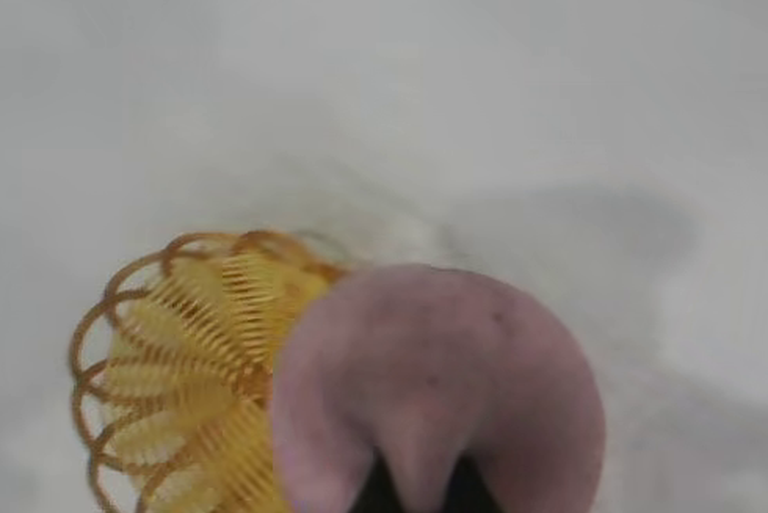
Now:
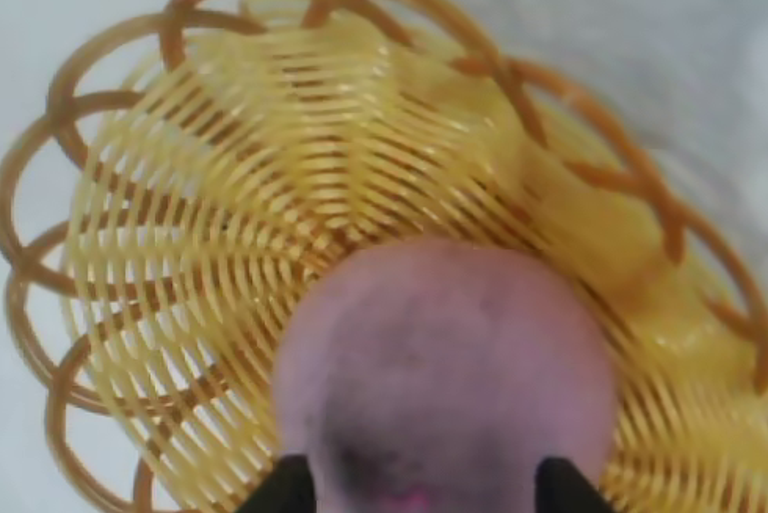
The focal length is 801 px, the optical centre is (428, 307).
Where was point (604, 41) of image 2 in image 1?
[415, 247]
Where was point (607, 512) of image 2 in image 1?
on the gripper
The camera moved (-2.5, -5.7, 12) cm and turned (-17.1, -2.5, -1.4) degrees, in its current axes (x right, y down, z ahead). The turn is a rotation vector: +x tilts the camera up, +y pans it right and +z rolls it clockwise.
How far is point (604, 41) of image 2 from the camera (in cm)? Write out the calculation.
In image 1: (415, 247)
Lens distortion: small
Corrected for the turn = (415, 247) rotated by (17.1, 2.5, 1.4) degrees = (455, -7)
Disparity in x = 455 − 604 = -149 px
Pixels from centre = 455 − 428 = 27 px
Depth = (focal length × move right − pixels from centre × move ahead) ÷ disparity = (801 × (-2.5) − 27 × 12) ÷ (-149) = (-2002.5 − 324) ÷ (-149) = -2326.5 ÷ (-149) = 15.6 cm
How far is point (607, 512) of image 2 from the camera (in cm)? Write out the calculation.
In image 1: it moves with the camera, so can't triangulate
Depth ≈ 10.2 cm
